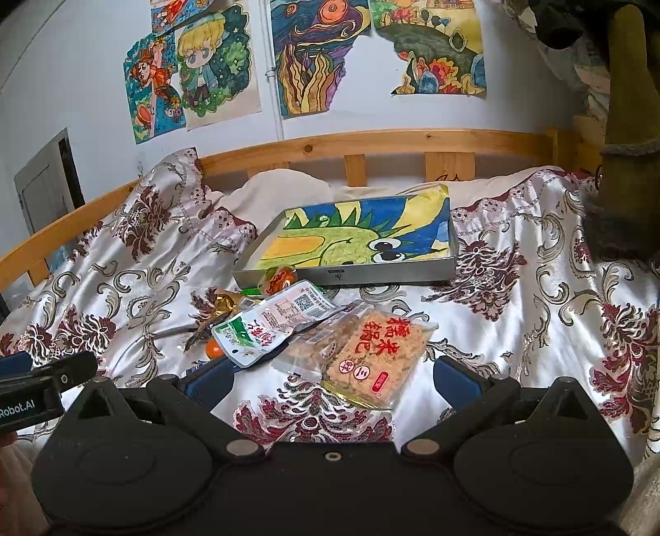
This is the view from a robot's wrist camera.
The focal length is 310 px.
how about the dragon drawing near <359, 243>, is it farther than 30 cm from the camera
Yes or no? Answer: yes
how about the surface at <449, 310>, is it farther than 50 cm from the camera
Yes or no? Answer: no
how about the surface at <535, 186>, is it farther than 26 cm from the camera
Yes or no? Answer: yes
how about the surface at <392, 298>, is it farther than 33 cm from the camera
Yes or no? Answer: yes
